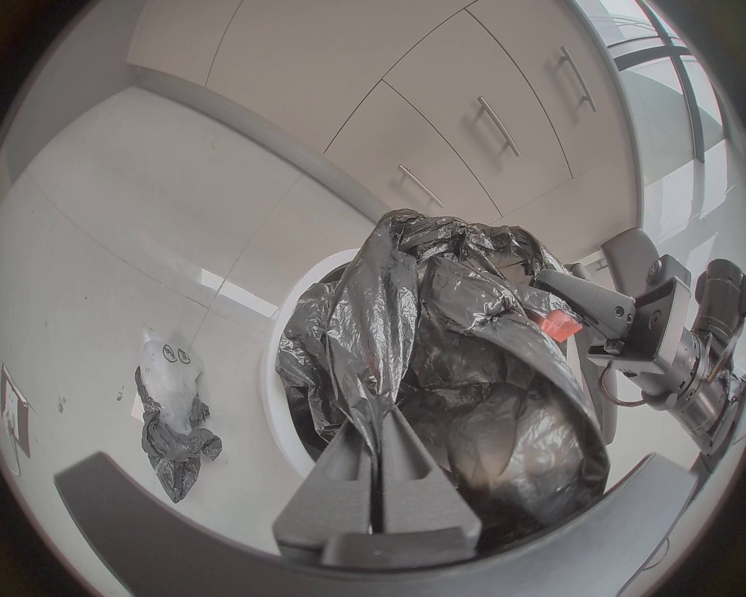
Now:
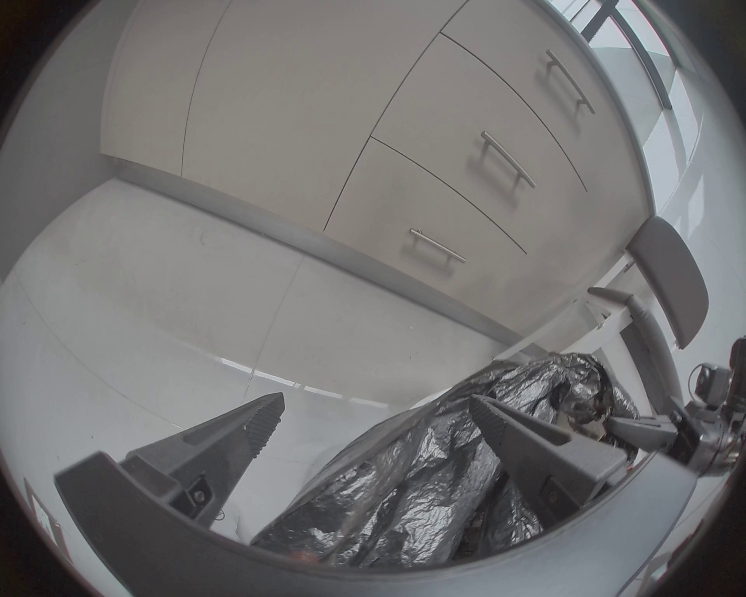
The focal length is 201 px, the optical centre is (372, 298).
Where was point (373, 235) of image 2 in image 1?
[366, 165]
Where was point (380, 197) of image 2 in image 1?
[379, 132]
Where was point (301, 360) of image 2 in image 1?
[282, 255]
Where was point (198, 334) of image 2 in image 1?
[199, 218]
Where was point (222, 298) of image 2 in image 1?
[224, 194]
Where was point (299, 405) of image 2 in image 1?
[274, 288]
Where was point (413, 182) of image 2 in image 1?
[411, 125]
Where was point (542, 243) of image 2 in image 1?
[518, 211]
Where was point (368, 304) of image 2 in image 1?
[351, 228]
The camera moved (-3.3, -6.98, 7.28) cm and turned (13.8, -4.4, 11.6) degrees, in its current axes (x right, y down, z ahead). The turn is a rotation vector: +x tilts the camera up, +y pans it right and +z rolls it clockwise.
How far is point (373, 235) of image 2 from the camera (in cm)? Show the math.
Match in image 1: (366, 165)
Lens distortion: too large to triangulate
Estimated depth ≈ 42.6 cm
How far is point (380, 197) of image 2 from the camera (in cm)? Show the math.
Match in image 1: (379, 132)
Lens distortion: too large to triangulate
Estimated depth ≈ 36.4 cm
